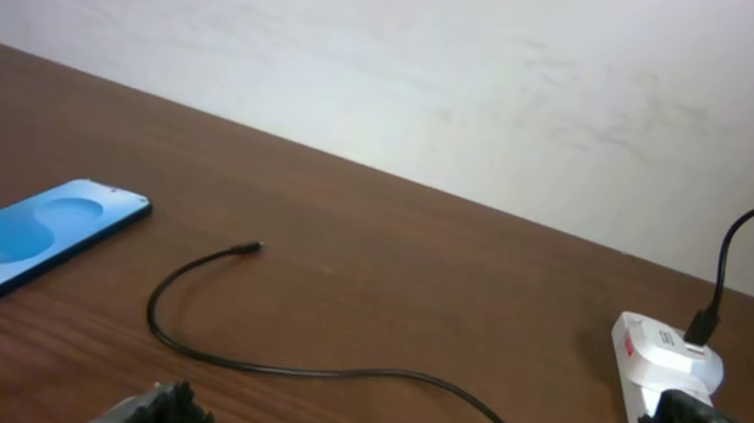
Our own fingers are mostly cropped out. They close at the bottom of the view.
### Can you see if the phone is left of the fingertips?
a: No b: Yes
b

### How far off is the phone from whoever took this picture?
a: 0.553 m b: 0.337 m
b

